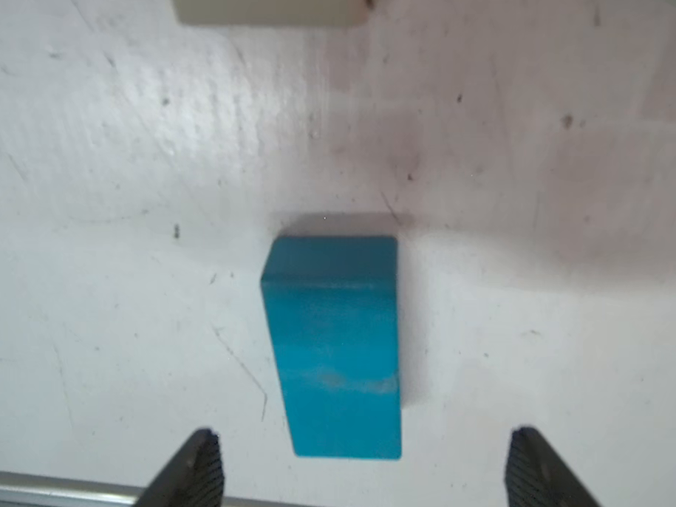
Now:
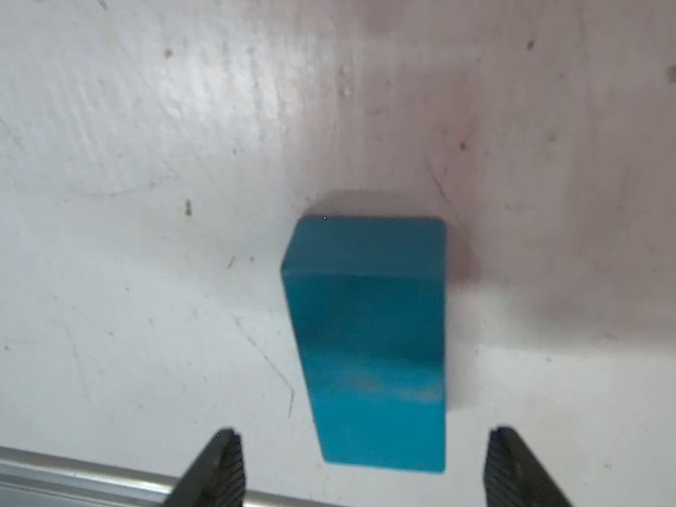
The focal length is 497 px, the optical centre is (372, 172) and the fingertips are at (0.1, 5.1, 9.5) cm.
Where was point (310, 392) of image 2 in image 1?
[284, 392]
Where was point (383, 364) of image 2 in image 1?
[348, 363]
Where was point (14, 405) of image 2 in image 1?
out of view
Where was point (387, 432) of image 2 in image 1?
[352, 424]
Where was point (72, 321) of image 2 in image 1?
[60, 338]
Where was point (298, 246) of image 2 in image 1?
[274, 262]
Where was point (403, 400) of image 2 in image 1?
[365, 394]
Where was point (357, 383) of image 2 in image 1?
[326, 380]
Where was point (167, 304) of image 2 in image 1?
[152, 319]
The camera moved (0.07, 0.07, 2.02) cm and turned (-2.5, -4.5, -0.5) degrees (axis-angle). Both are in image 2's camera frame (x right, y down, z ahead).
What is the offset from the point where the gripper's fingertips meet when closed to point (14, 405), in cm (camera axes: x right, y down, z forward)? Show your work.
In image 1: out of view, so can't triangulate
Estimated depth ~ 15.9 cm
Right of the camera ~ -11.5 cm
Down from the camera ~ 6.9 cm
Offset = (right, down, depth) - fingertips = (-11.5, 6.9, 15.9) - (0.1, 5.1, 9.5) = (-11.6, 1.8, 6.4) cm
If I closed now, would that point be between the fingertips? no
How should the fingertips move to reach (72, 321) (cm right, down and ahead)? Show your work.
In image 1: (60, 338)
Lens distortion: small
Corrected for the turn = (60, 338) rotated by (2.5, 4.5, 0.5) degrees = (114, 305)
Parallax in x = 114 - 72 = 42 px
Pixels from centre = 114 - 372 = -258 px
Depth = (focal length * move right - pixels from centre * move ahead) / parallax = (497 * 0.07 - (-258) * 2.02) / 42 = (34.79 - (-521.16)) / 42 = 555.95 / 42 = 13.2 cm
Right of the camera ~ -8.0 cm
Down from the camera ~ 3.7 cm
Offset = (right, down, depth) - fingertips = (-8.0, 3.7, 13.2) - (0.1, 5.1, 9.5) = (-8.1, -1.4, 3.7) cm
If I closed now, would that point be between the fingertips? no
